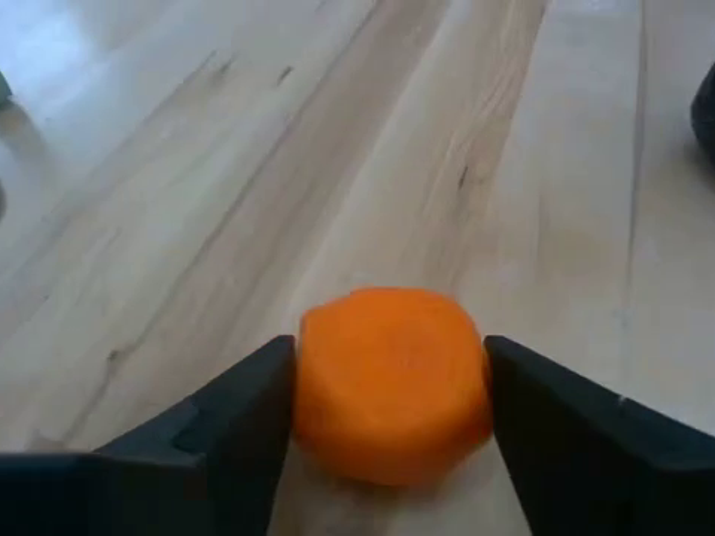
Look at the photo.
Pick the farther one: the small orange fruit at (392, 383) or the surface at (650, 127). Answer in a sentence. Of the pair the small orange fruit at (392, 383) and the surface at (650, 127), the one farther out is the surface at (650, 127).
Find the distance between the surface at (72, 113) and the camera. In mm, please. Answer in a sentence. The camera sees the surface at (72, 113) at a depth of 183 millimeters.
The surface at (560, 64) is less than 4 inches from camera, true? nope
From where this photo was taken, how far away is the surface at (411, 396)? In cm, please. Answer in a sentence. Seen from the camera, the surface at (411, 396) lies at a depth of 8.5 centimeters.
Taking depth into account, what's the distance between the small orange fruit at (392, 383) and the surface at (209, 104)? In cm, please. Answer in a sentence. The segment joining the small orange fruit at (392, 383) and the surface at (209, 104) has a length of 14.6 centimeters.
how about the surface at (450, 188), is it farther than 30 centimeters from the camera nope
